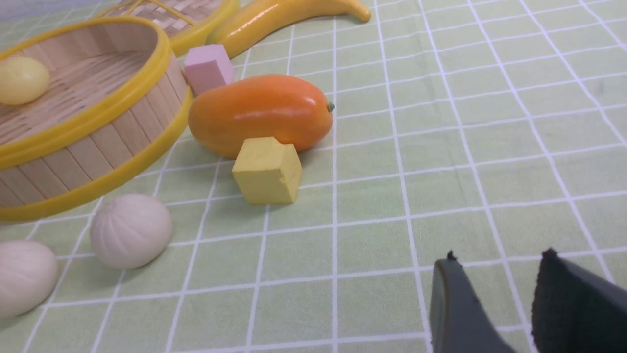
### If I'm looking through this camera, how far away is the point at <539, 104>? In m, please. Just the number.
0.333

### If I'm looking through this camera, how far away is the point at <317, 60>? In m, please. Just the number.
0.451

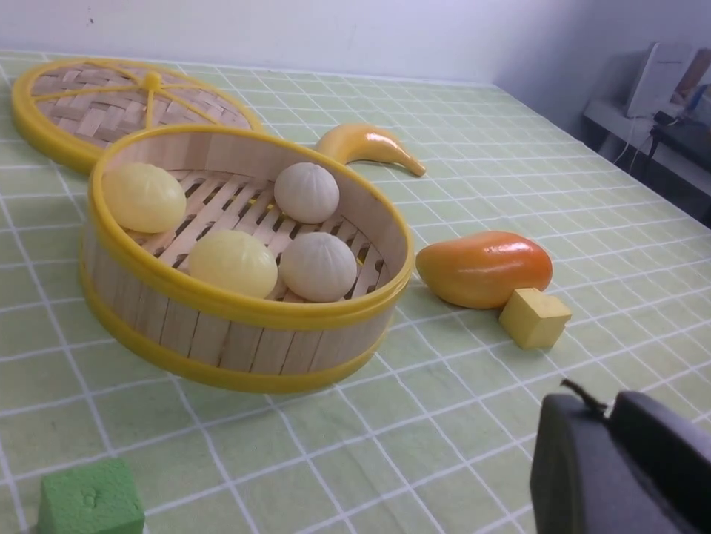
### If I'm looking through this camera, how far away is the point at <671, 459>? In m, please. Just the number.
0.095

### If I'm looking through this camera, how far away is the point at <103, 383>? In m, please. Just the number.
0.369

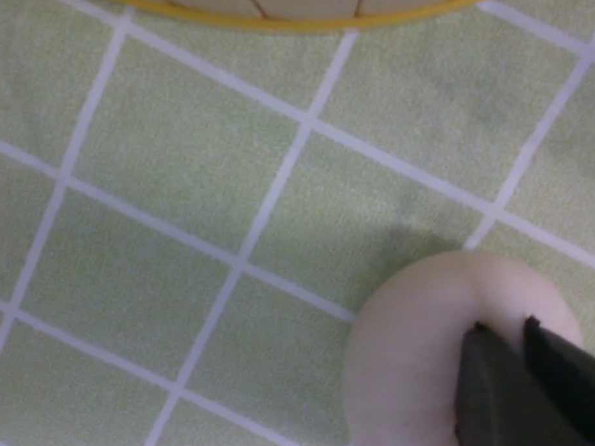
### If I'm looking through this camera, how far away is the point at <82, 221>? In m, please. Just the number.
0.147

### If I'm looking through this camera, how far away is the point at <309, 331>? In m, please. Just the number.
0.150

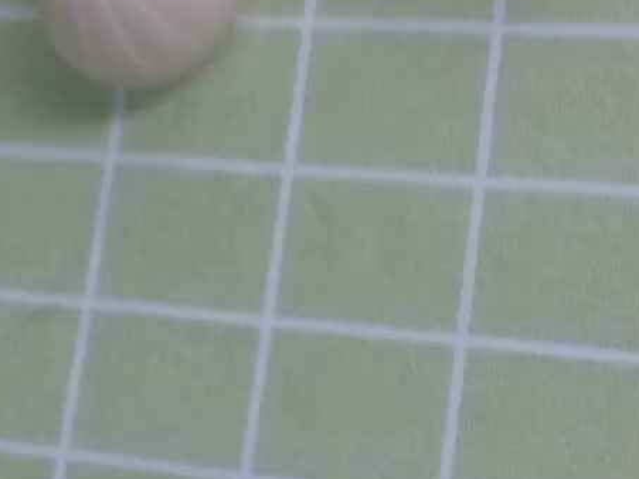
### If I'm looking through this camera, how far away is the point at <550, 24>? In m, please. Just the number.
0.315

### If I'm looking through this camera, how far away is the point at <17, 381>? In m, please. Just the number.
0.326

